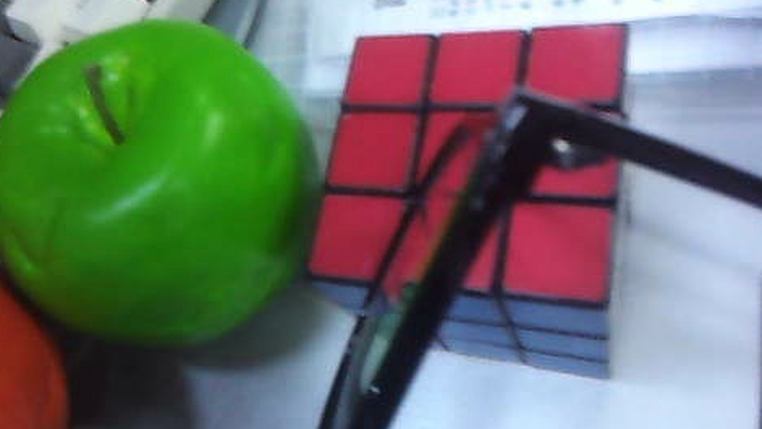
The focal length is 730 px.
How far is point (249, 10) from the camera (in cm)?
24.3
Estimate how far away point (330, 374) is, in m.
0.193
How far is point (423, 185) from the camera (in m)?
0.141
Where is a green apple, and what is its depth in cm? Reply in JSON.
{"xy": [149, 185], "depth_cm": 15.5}
